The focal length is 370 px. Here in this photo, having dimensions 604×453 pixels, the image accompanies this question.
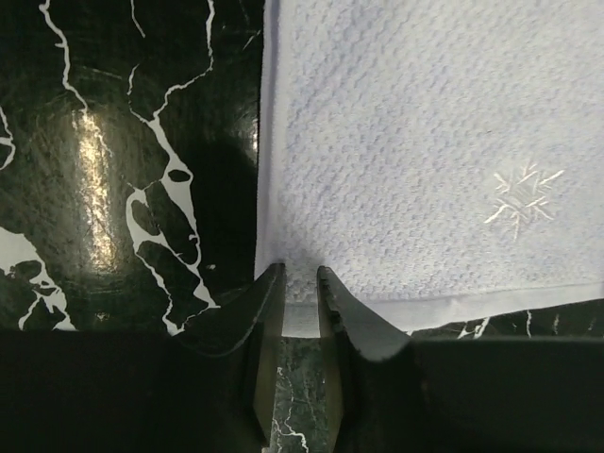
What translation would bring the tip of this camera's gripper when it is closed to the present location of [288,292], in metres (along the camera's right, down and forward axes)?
(-0.004, 0.007, 0.006)

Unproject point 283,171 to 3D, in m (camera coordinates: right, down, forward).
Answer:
(-0.007, -0.022, 0.139)

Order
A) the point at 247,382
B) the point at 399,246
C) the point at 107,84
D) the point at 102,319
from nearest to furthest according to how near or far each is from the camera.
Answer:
1. the point at 247,382
2. the point at 107,84
3. the point at 102,319
4. the point at 399,246

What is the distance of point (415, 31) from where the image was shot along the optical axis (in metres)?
0.135

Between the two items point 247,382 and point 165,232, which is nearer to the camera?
point 247,382

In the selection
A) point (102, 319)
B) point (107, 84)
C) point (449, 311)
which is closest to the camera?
point (107, 84)

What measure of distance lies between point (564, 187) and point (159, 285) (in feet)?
0.623

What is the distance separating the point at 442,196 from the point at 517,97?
0.171ft

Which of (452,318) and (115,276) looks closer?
(115,276)

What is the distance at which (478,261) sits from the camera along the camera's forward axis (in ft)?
0.574

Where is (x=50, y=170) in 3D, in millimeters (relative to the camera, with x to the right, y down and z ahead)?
(-83, -19, 119)

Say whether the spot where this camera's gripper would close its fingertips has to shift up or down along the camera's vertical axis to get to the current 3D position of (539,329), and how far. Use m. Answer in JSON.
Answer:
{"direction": "down", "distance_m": 0.039}

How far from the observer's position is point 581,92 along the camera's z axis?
16.2cm

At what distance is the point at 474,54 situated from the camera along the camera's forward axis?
0.472 ft

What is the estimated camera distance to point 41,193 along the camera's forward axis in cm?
12.0

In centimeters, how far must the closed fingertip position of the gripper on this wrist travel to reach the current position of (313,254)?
1.1

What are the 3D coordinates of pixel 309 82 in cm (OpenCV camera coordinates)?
(0.2, -5.3, 13.1)

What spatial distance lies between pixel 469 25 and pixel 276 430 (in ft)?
0.652

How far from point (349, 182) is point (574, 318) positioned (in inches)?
7.02

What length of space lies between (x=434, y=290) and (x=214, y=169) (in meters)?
0.114

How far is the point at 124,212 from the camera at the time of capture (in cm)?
13.0

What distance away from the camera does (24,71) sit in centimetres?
10.9

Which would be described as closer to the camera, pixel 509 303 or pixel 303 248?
pixel 303 248

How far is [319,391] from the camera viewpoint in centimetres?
18.1

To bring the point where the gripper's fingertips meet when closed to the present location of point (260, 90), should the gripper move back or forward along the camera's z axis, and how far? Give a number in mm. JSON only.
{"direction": "back", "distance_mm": 20}

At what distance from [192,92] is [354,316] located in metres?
0.090

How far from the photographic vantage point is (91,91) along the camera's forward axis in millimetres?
115
